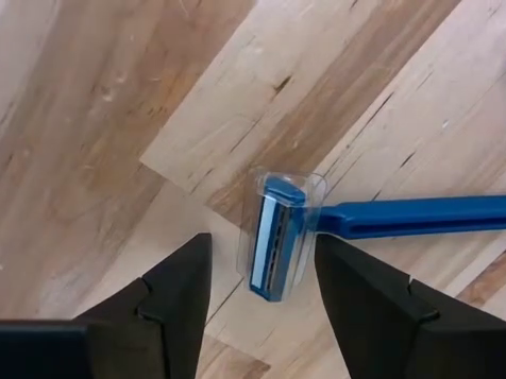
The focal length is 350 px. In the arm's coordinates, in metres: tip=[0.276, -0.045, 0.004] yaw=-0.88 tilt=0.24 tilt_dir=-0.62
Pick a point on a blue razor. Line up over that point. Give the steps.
Blue razor: pixel (274, 239)
Where the gripper would land: (263, 254)
Gap right in the picture ≈ -0.001 m
Gap up in the picture ≈ 0.010 m
Picture right, in the arm's axes = (cos(yaw), sin(yaw)) = (cos(-0.88), sin(-0.88)) = (0.637, -0.771)
Picture up, in the arm's axes = (-sin(yaw), cos(yaw)) = (0.771, 0.637)
Move = gap right * picture right + gap up * picture up = -0.001 * (0.637, -0.771) + 0.010 * (0.771, 0.637) = (0.007, 0.007) m
Target = tip + move = (0.276, -0.045) + (0.007, 0.007) = (0.283, -0.038) m
Length of the move = sqrt(0.007^2 + 0.007^2) = 0.010 m
Lined up before moving (within 0.02 m)? 0.010 < 0.02, so yes
